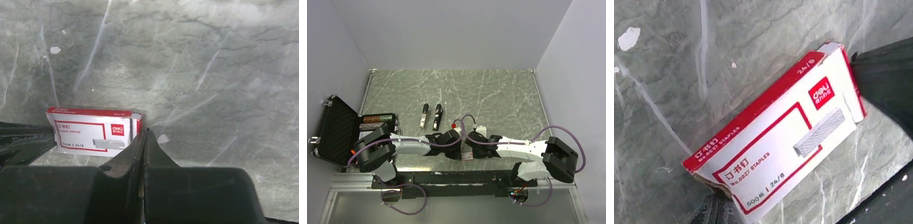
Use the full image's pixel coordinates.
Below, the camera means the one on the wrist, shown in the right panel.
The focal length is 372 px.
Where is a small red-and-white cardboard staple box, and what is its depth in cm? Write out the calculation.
Location: (779, 139)
Edge pixels: (722, 189), (852, 76)
Apparent size = sqrt((852 - 722)^2 + (189 - 76)^2) = 172 px
True size ≈ 6.8 cm
Depth = focal length * true size / apparent size = 372 * 6.8 / 172 = 14.7 cm
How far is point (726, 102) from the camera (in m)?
0.14
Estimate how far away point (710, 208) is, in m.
0.13
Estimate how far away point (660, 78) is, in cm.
12.3
